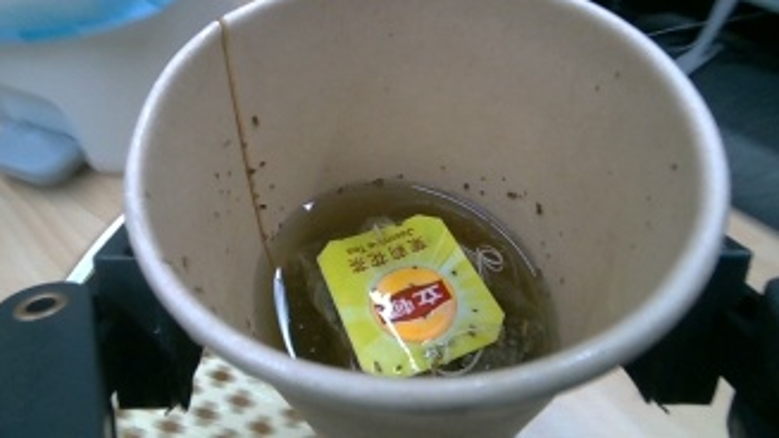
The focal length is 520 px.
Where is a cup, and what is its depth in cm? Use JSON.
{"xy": [451, 79], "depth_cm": 12.3}
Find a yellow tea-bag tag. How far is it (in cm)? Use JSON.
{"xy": [422, 315], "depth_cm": 10.3}
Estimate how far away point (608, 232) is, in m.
0.090
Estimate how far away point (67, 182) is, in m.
0.367
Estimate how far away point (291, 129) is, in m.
0.124
